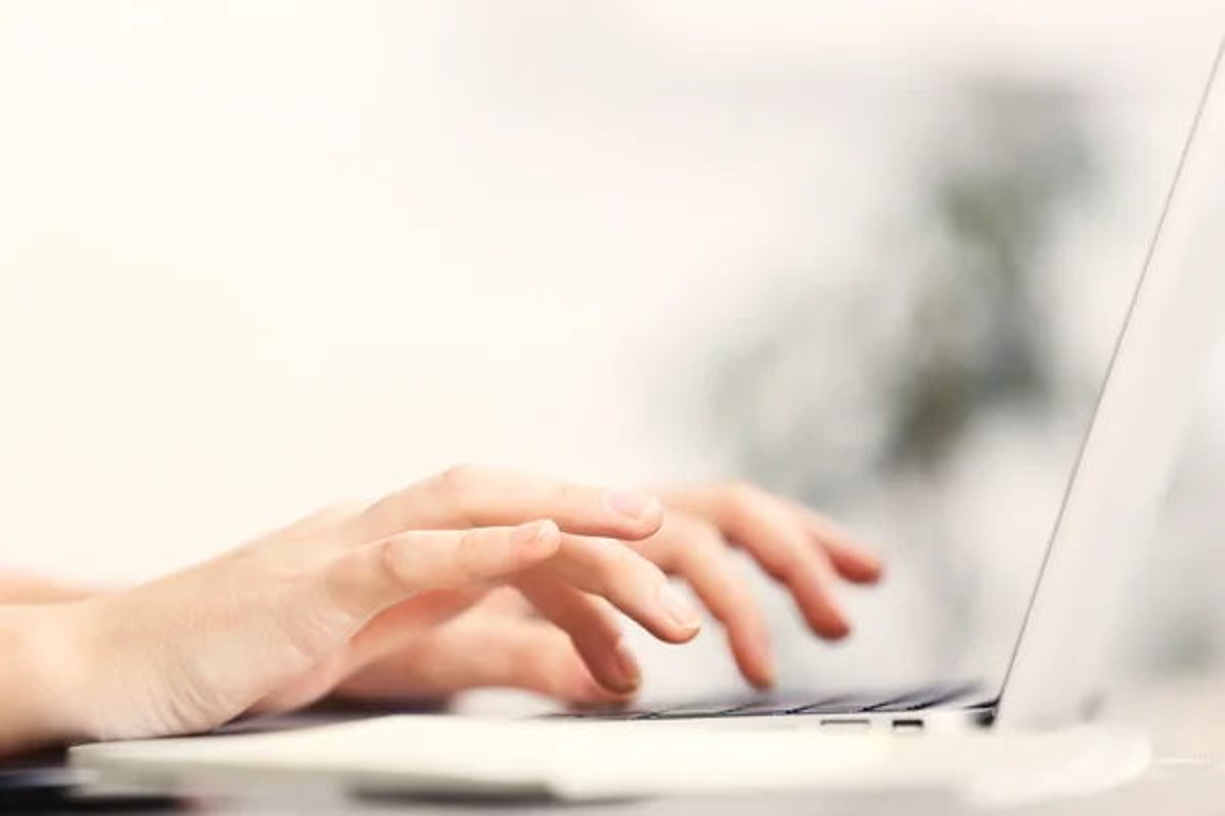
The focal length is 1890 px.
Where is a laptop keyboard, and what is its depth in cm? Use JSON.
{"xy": [805, 704], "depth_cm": 48.8}
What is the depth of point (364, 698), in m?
0.62
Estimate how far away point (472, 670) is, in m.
0.63
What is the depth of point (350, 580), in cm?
47.1
